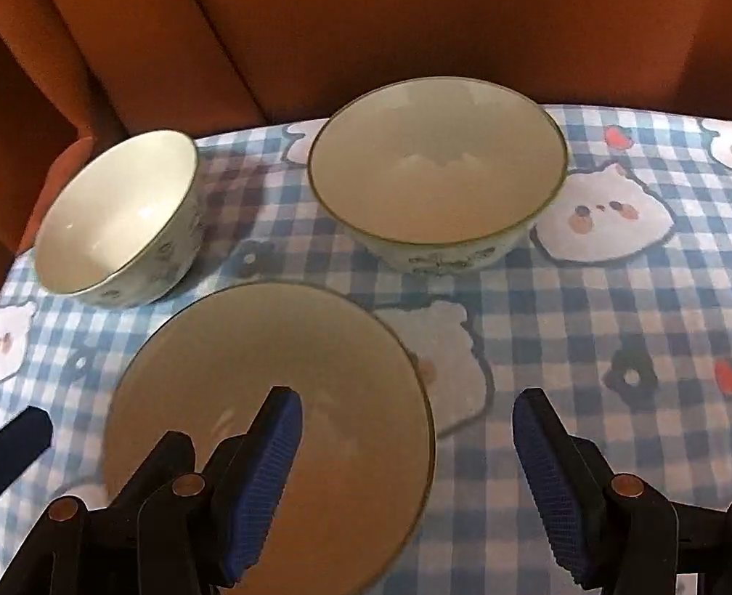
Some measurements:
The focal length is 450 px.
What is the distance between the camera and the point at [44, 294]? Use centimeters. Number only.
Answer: 30.4
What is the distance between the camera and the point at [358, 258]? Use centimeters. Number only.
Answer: 26.2
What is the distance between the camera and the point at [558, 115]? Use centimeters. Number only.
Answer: 29.3
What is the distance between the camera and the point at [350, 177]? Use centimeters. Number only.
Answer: 23.0
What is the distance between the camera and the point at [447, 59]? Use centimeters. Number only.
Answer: 28.7
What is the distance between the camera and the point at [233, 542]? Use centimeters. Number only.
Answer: 6.6
